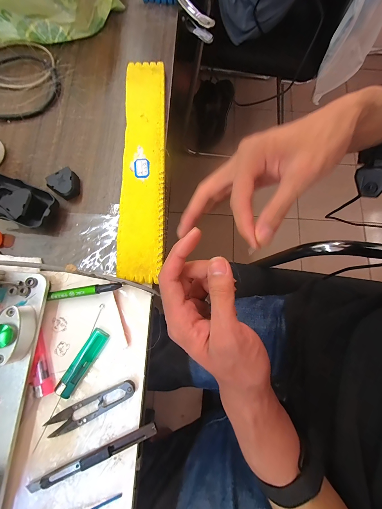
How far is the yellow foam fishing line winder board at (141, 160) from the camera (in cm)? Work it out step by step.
Edge pixels: (144, 62), (141, 283)
Actual span parallel to the image plane ≈ 31.9 cm
Span in pixels = √((144 - 141)² + (283 - 62)²) = 221 px
Focal length ≈ 220 px
Depth = focal length × actual span / span in pixels = 220 × 31.9 / 221 = 31.8 cm
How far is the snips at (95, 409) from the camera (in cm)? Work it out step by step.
Edge pixels: (44, 426), (131, 380)
Actual span parallel to the image plane ≈ 11.1 cm
Span in pixels = √((131 - 44)² + (426 - 380)²) = 98 px
Depth = focal length × actual span / span in pixels = 220 × 11.1 / 98 = 24.9 cm
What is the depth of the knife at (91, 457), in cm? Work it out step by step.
Edge pixels: (28, 490), (155, 427)
Actual span parallel to the image plane ≈ 15.4 cm
Span in pixels = √((155 - 28)² + (490 - 427)²) = 142 px
Depth = focal length × actual span / span in pixels = 220 × 15.4 / 142 = 23.9 cm
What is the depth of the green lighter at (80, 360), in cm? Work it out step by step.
Edge pixels: (104, 331), (60, 396)
Actual span parallel to the image plane ≈ 9.2 cm
Span in pixels = √((104 - 60)² + (396 - 331)²) = 78 px
Depth = focal length × actual span / span in pixels = 220 × 9.2 / 78 = 25.9 cm
